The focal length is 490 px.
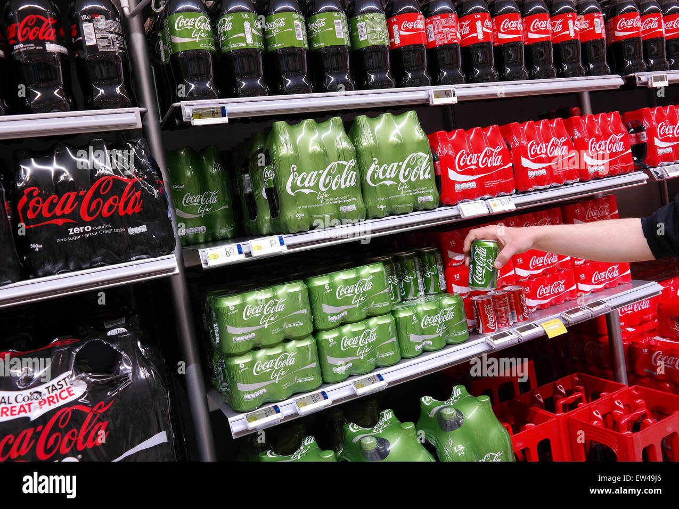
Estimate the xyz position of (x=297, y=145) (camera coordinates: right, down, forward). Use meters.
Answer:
(-0.15, -0.40, 1.80)

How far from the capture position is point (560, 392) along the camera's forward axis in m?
2.54

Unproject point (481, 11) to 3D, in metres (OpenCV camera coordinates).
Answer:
(0.63, -1.08, 2.20)

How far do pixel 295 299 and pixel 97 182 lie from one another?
0.75 m

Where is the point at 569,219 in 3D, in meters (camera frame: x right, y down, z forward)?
(1.18, -0.18, 2.53)

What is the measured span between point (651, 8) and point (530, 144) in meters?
1.19

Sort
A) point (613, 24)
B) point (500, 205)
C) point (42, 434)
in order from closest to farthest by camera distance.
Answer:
point (42, 434) → point (500, 205) → point (613, 24)

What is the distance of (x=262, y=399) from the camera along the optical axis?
1.75m

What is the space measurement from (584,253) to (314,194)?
3.18ft

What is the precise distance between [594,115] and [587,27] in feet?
1.45

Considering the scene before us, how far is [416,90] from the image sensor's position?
2041 mm

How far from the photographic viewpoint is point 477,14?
2189mm

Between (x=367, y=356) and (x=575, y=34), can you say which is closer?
(x=367, y=356)

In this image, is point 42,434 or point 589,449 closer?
point 42,434

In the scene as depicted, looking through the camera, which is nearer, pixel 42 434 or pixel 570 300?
pixel 42 434

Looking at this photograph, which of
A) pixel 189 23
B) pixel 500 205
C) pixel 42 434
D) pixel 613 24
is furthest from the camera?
pixel 613 24

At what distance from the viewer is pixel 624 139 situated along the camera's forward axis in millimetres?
2520

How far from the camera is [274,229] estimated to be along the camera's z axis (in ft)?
6.03

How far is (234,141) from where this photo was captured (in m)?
2.39

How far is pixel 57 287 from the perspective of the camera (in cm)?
146

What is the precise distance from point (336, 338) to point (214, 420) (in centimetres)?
95

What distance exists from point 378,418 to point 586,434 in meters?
0.94

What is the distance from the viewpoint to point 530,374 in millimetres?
2784
